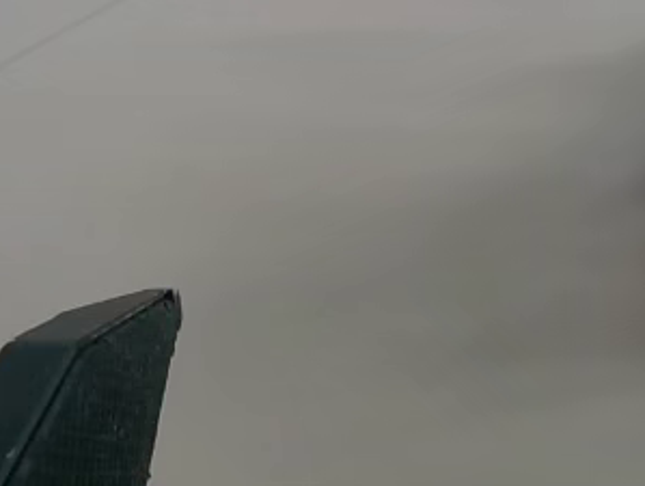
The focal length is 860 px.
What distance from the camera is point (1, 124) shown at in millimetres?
310

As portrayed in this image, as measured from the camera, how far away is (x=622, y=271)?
22.5 cm

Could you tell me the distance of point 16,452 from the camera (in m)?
0.065

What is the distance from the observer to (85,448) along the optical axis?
0.074 meters

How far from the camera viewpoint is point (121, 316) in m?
0.088
